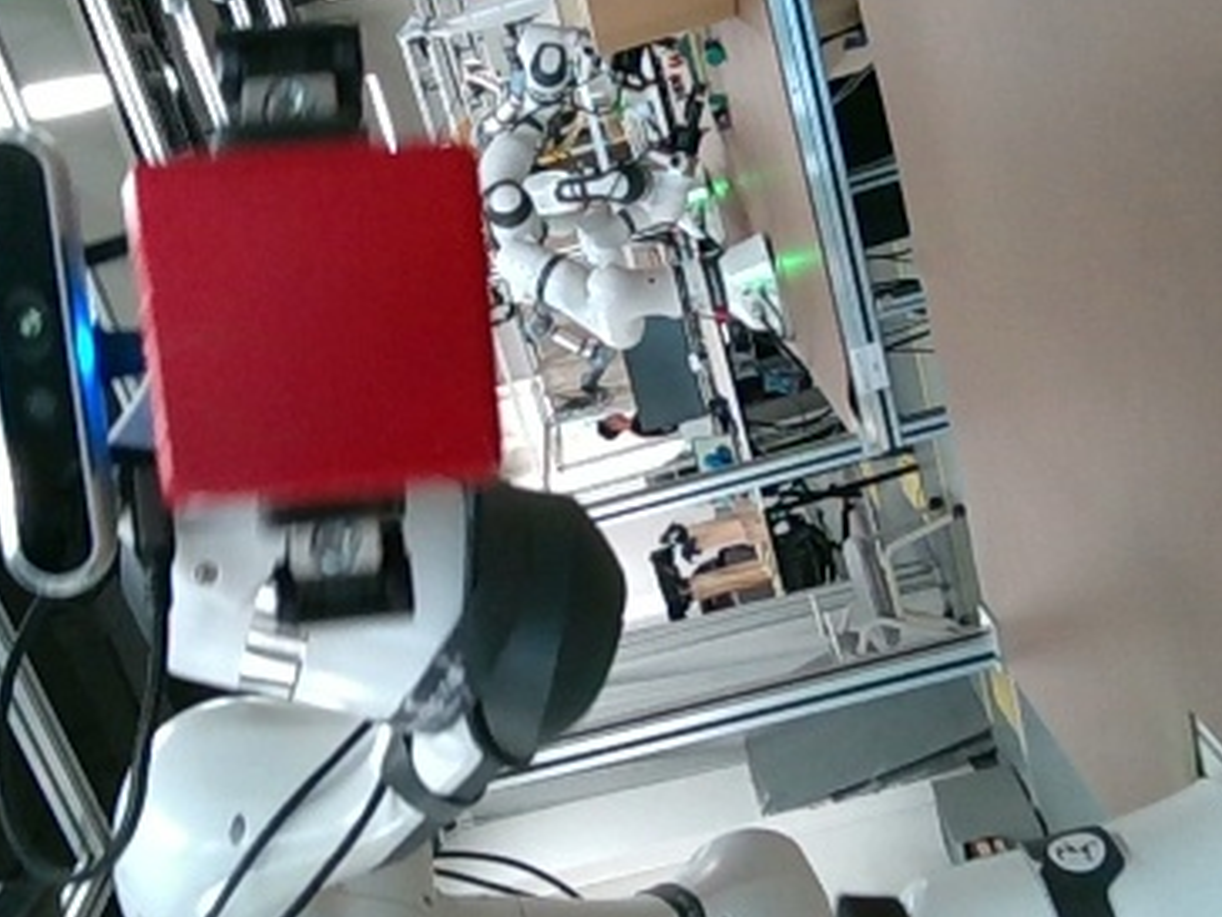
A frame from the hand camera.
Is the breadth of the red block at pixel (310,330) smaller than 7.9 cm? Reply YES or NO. YES
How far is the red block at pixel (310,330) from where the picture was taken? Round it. 21 cm
